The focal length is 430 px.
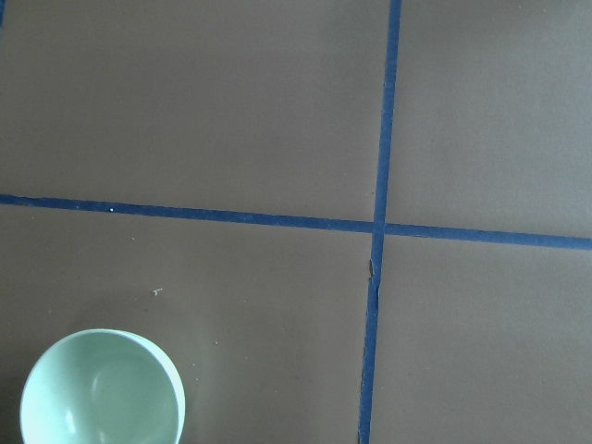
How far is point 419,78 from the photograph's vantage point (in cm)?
39.0

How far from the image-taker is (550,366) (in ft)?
1.19

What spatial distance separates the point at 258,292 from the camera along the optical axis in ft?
1.28

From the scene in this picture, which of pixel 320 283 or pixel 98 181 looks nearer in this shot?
pixel 320 283

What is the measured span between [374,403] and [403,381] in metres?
0.03

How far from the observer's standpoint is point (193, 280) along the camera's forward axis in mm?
398

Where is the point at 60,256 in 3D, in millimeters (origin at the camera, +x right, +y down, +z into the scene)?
(-229, 35, 413)

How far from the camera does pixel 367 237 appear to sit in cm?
38.5

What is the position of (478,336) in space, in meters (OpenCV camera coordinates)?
(0.157, 0.100, 0.370)

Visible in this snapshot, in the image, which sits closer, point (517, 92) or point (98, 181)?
point (517, 92)

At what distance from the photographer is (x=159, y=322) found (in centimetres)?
39.9

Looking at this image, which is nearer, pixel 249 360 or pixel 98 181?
pixel 249 360

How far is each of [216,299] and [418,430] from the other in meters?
0.21

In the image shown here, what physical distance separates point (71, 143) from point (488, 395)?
0.45 metres

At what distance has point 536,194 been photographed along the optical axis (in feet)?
1.22

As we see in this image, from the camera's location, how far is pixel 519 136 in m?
0.38

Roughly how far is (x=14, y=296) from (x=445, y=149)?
0.43 meters

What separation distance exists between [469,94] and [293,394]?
1.022ft

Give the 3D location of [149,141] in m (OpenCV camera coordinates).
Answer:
(-0.142, -0.077, 0.412)

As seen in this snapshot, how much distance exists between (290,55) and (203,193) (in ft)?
0.50

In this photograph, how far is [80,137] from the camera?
41.9 cm
